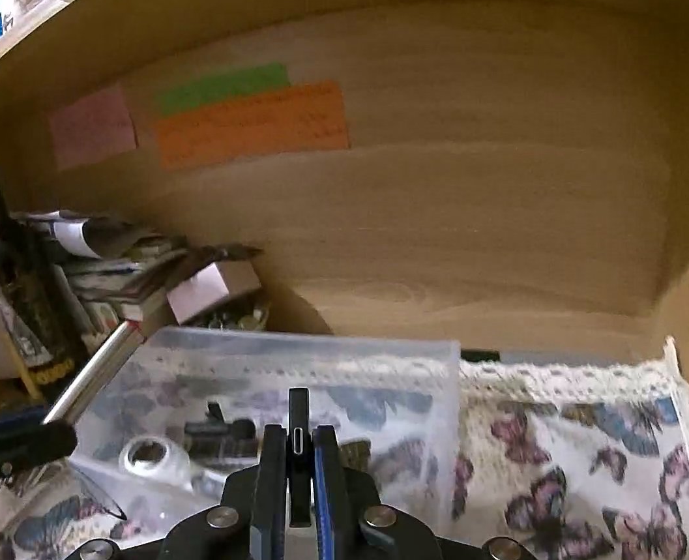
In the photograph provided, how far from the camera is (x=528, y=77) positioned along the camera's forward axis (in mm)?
288

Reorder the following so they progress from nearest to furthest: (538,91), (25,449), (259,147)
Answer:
(25,449), (538,91), (259,147)

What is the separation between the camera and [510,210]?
344 mm

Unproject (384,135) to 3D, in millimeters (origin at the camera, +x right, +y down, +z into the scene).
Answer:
(38, -130, 346)

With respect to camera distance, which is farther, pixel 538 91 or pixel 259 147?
pixel 259 147

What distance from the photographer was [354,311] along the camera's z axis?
428mm

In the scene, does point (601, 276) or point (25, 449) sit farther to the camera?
point (601, 276)

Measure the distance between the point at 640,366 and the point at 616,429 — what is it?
0.07m

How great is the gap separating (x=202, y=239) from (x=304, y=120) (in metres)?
0.18

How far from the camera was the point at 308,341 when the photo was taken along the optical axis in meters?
0.31

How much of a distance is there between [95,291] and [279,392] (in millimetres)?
211

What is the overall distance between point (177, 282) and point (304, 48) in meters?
0.25

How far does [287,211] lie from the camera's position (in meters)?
0.40

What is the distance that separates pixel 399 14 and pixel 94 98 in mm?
350

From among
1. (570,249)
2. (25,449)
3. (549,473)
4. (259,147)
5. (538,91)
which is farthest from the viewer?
(259,147)

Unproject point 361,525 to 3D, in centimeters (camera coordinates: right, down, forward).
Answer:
(0.5, 5.0, 7.3)

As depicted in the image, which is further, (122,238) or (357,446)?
(122,238)

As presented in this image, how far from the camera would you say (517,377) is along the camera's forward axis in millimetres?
328

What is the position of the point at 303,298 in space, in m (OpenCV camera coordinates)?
(-0.045, 0.020, 0.437)

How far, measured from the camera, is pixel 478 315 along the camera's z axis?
0.40 meters

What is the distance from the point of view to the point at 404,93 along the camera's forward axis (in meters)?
0.32

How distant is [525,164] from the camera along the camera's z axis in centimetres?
32.3

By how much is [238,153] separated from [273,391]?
0.772ft
